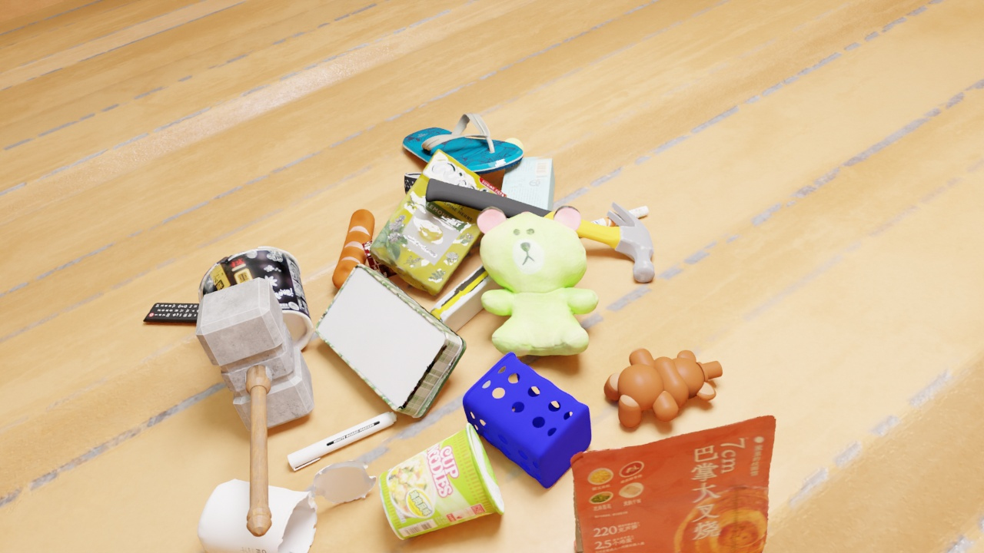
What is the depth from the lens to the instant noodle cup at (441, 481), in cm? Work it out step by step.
Edge pixels: (381, 504), (491, 465)
Real size across the line of sight ≈ 12.0 cm
Apparent size = √((491 - 381)² + (504 - 465)²) = 117 px
Focal length ≈ 710 px
Distance from the camera = focal length × real size / apparent size = 710 × 12.0 / 117 = 72.8 cm
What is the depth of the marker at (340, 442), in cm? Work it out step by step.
Edge pixels: (288, 464), (395, 413)
Real size across the line of sight ≈ 13.9 cm
Apparent size = √((395 - 288)² + (464 - 413)²) = 119 px
Distance from the camera = focal length × real size / apparent size = 710 × 13.9 / 119 = 82.9 cm
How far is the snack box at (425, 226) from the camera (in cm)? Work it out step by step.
Edge pixels: (473, 171), (400, 277)
Real size across the line of sight ≈ 18.1 cm
Apparent size = √((473 - 400)² + (277 - 171)²) = 129 px
Distance from the camera = focal length × real size / apparent size = 710 × 18.1 / 129 = 99.6 cm
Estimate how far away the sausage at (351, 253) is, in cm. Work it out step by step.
Edge pixels: (365, 209), (339, 288)
Real size across the line of sight ≈ 12.6 cm
Apparent size = √((365 - 339)² + (288 - 209)²) = 83 px
Distance from the camera = focal length × real size / apparent size = 710 × 12.6 / 83 = 107.8 cm
